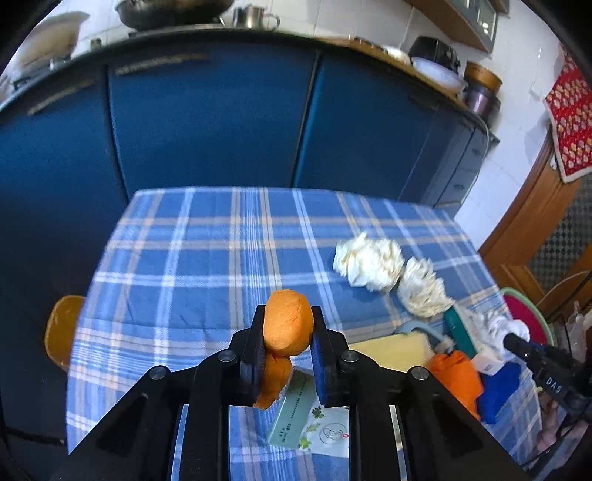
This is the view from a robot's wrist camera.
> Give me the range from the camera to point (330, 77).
36cm
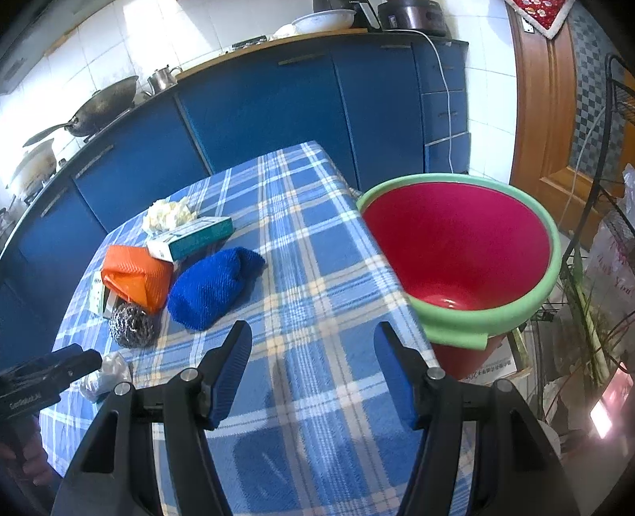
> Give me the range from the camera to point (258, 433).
12cm
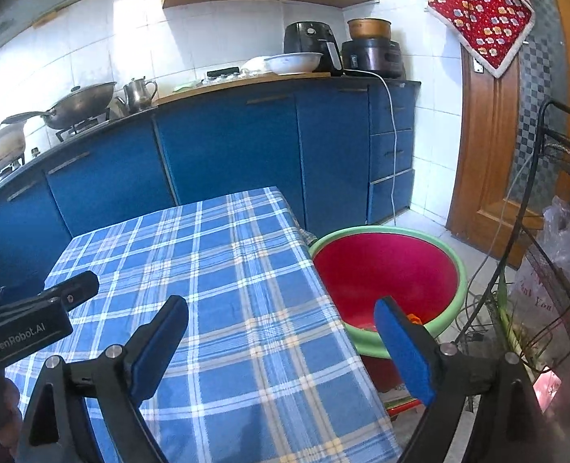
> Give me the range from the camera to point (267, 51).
109cm
